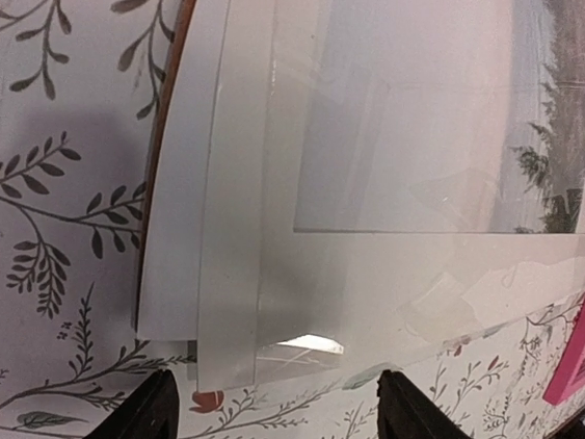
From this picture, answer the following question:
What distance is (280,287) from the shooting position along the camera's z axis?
10.6 cm

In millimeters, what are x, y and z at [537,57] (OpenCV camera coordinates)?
(130, -83, 142)

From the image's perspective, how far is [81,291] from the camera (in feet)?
0.27

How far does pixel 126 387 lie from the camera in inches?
3.67

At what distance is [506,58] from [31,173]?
0.604ft

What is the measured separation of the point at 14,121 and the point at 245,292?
0.261 feet

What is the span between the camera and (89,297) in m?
0.08

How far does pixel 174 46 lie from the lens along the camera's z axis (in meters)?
0.08

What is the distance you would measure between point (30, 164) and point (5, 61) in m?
0.03

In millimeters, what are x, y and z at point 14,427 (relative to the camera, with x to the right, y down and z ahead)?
(-92, 71, 78)

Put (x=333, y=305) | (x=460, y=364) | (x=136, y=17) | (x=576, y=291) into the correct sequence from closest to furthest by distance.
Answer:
(x=136, y=17), (x=333, y=305), (x=460, y=364), (x=576, y=291)

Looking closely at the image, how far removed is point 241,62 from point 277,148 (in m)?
0.03

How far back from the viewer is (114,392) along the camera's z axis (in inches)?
3.62

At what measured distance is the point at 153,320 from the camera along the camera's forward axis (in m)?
0.09

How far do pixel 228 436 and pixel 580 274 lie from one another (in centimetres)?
29.0

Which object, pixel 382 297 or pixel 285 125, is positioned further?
pixel 382 297

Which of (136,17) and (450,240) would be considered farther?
(450,240)

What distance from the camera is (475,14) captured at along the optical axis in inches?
4.62

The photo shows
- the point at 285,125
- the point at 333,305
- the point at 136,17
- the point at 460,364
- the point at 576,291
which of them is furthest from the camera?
the point at 576,291

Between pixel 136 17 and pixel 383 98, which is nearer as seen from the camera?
pixel 136 17

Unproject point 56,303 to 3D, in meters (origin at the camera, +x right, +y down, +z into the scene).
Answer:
(-0.064, 0.023, 0.080)

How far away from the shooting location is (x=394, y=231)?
0.12 metres

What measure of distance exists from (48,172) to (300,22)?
0.08m
